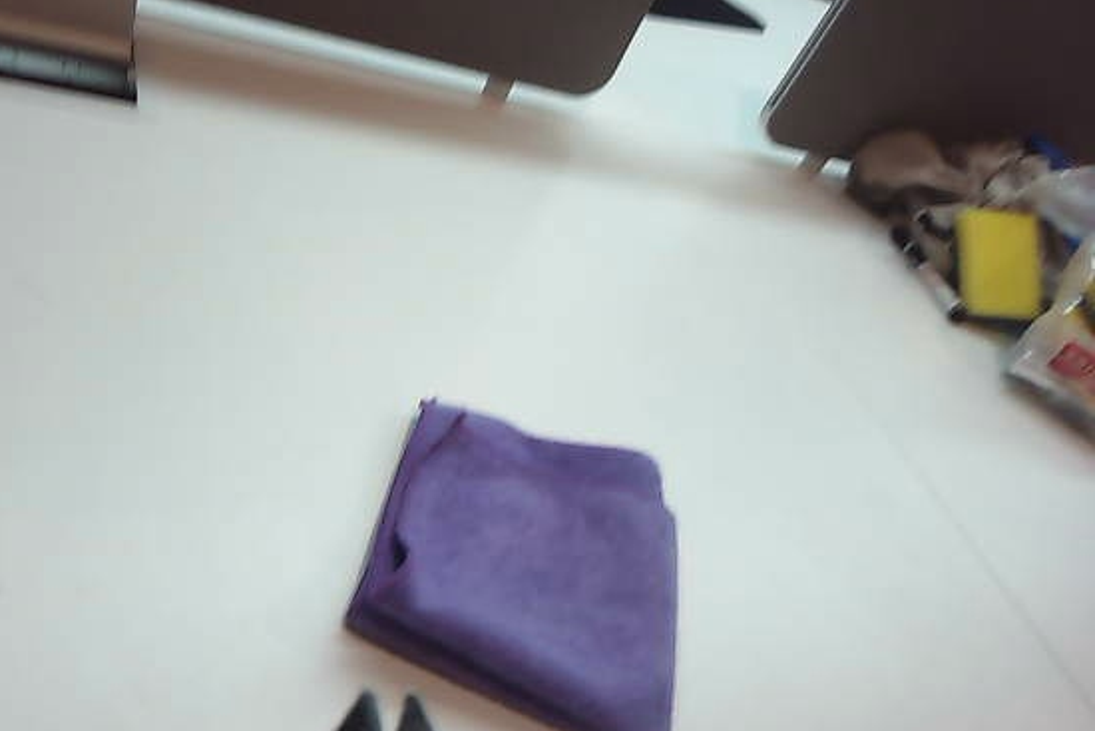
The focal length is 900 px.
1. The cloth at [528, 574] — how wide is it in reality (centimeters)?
~14.7 centimeters
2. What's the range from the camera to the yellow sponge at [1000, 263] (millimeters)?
~865 millimeters
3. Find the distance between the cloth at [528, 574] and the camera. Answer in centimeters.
~42.6 centimeters
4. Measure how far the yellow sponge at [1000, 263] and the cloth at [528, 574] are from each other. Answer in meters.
~0.676 meters
